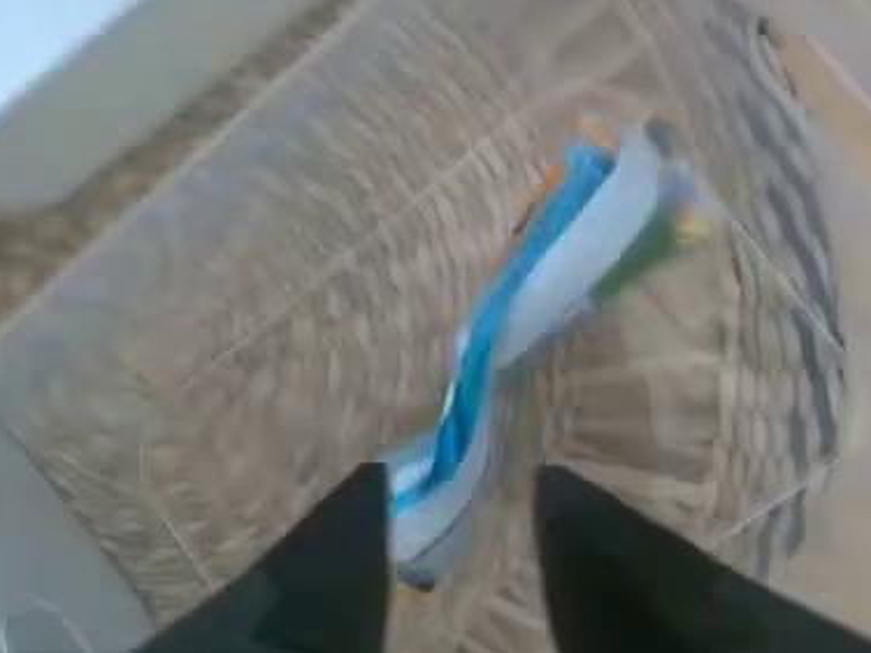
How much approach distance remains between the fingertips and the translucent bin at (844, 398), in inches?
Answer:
3.0 inches.
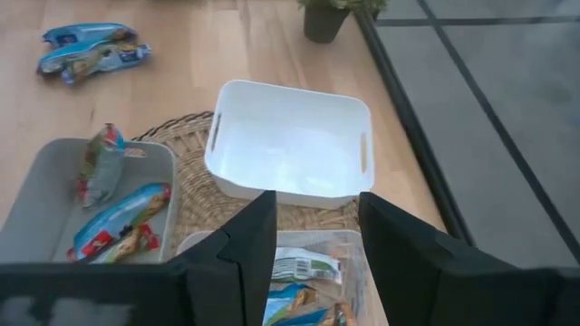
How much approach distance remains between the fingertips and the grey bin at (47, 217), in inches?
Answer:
7.0 inches.
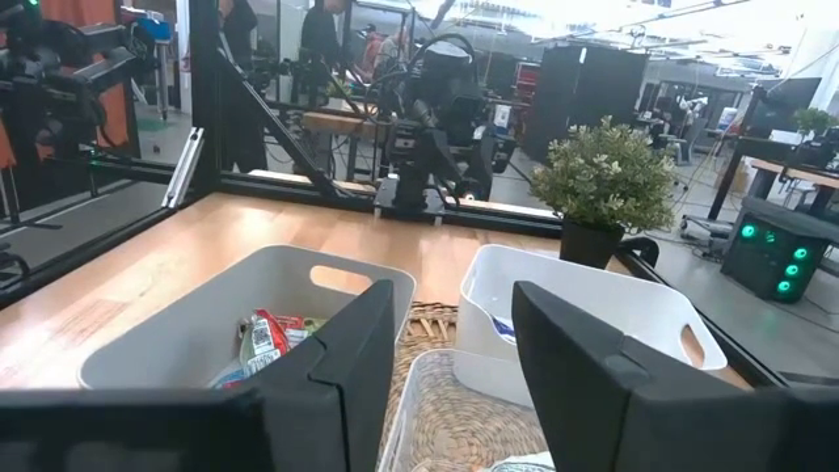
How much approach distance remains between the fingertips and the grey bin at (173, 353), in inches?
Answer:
5.2 inches.
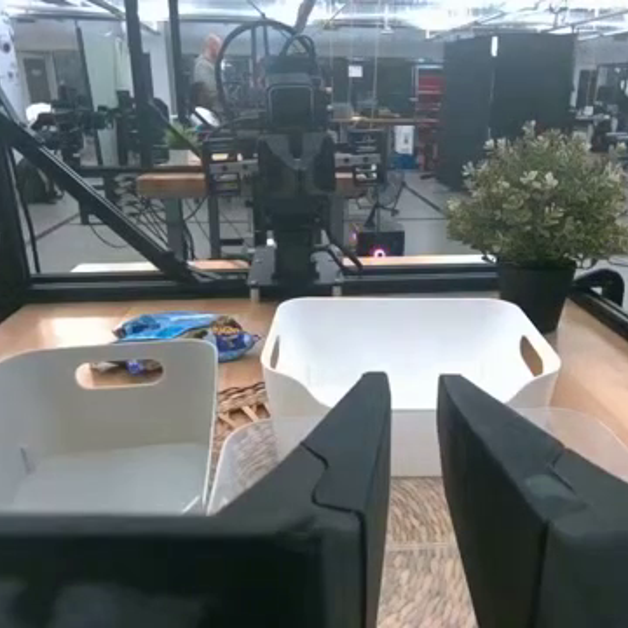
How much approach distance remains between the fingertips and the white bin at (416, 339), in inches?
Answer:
13.0 inches.
